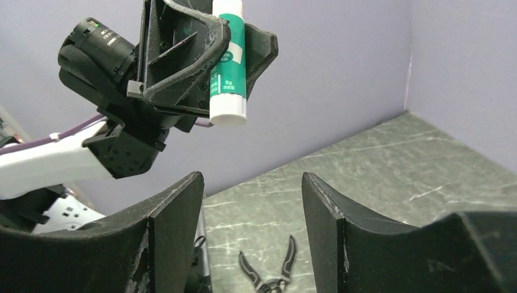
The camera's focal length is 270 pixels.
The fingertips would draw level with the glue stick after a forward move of 24 millimeters.
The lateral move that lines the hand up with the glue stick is 12 millimeters to the left.
